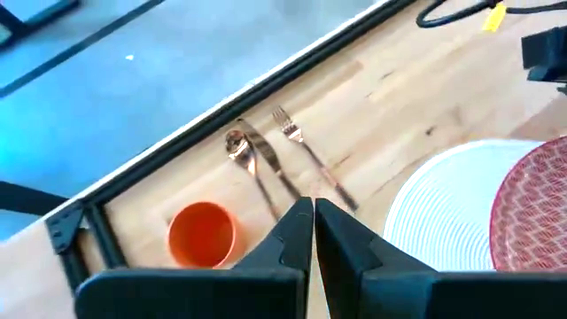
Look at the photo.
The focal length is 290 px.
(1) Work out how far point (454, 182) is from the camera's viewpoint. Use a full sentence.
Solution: The depth of point (454, 182) is 401 mm.
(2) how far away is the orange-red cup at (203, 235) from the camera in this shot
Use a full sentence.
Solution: The camera sees the orange-red cup at (203, 235) at a depth of 386 mm.
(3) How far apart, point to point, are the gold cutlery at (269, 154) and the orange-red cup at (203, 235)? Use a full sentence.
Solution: Measured in 3D, the distance from the gold cutlery at (269, 154) to the orange-red cup at (203, 235) is 153 mm.
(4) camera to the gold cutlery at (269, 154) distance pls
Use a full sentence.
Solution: Relative to the camera, the gold cutlery at (269, 154) sits at a depth of 449 mm.
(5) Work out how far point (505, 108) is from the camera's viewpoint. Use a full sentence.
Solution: The depth at point (505, 108) is 433 mm.
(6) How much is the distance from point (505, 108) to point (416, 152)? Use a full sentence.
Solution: distance from point (505, 108) to point (416, 152) is roughly 157 mm
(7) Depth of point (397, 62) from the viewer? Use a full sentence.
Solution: From the look of it, point (397, 62) is 480 mm from the camera.
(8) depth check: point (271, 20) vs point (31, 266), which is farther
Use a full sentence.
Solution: Of point (271, 20) and point (31, 266), the one with the larger depth is point (271, 20).
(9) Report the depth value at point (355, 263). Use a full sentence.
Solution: The camera's distance to point (355, 263) comes out to 63 mm.
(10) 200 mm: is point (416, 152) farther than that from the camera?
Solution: yep
